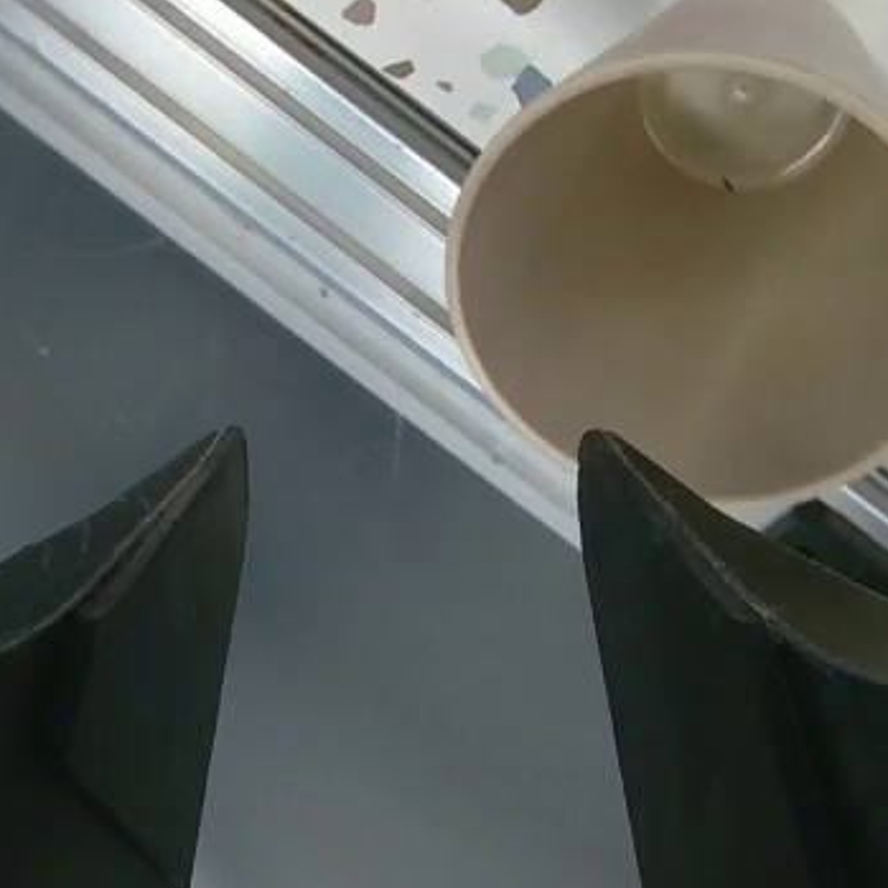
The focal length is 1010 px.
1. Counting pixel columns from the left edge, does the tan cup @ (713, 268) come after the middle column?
Yes
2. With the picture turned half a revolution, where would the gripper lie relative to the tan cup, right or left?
Right
